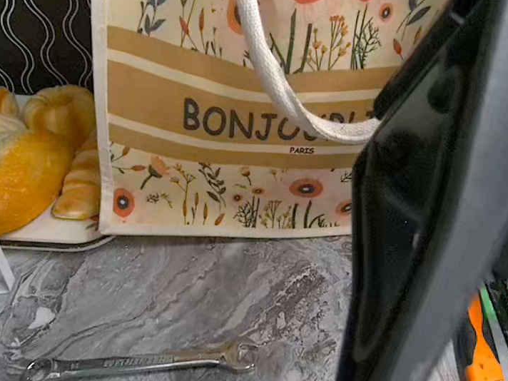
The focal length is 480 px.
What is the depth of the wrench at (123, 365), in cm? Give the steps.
Physical size ≈ 17.5 cm
Opposite edges: (22, 374), (249, 354)
Apparent size = √((249 - 22)² + (374 - 354)²) = 228 px
Distance = focal length × physical size / apparent size = 480 × 17.5 / 228 = 36.8 cm
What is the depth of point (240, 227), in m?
0.484
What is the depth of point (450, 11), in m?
0.115
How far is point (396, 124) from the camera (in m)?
0.116
